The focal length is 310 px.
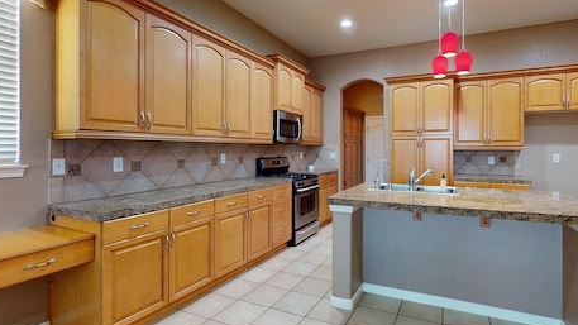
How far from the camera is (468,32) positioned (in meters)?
4.30

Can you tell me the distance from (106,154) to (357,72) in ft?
13.3

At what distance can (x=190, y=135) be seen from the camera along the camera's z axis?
295cm

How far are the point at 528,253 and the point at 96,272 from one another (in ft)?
9.53

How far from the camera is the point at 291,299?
104 inches

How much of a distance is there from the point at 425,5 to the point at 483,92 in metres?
1.45

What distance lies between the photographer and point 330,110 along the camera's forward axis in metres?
5.53

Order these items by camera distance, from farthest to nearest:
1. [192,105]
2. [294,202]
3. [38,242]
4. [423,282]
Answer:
1. [294,202]
2. [192,105]
3. [423,282]
4. [38,242]

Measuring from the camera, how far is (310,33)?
4697 mm

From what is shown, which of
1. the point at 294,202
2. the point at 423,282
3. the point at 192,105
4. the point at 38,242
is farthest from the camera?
the point at 294,202

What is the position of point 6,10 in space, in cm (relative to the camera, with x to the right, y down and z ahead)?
(-172, -94, 220)

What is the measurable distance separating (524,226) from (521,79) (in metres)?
2.79

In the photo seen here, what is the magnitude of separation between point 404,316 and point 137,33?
2973 mm

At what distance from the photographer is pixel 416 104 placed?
4.26 m

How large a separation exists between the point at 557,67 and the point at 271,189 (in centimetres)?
395

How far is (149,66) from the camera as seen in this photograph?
2616 mm

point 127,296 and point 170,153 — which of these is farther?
point 170,153

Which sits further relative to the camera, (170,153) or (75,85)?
(170,153)

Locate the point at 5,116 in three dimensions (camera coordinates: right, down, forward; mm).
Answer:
(-1755, -278, 2194)

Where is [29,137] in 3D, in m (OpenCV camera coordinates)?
(-1.68, -0.16, 2.27)

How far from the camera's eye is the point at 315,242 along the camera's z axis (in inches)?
169

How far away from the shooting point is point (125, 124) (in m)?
2.45

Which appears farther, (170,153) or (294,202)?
(294,202)
